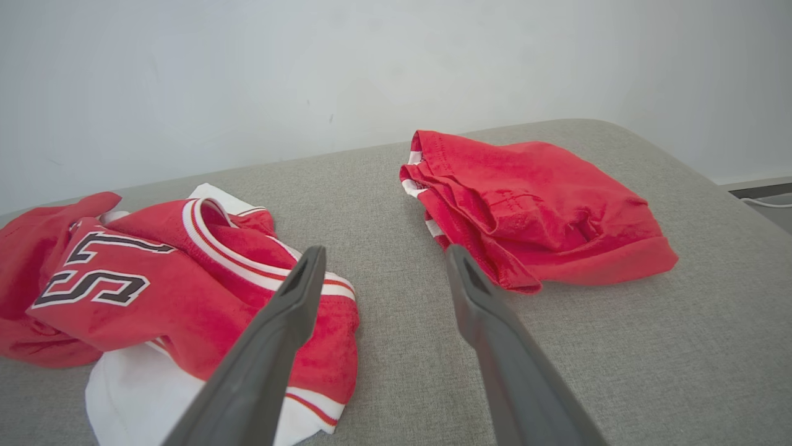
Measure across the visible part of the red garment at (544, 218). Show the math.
Physical size ≈ 15.4 cm
Opposite edges: (425, 207), (660, 229)
Apparent size = √((660 − 425)² + (229 − 207)²) = 236 px
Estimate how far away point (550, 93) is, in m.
0.528
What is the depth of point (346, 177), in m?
0.342
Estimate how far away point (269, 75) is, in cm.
48.5
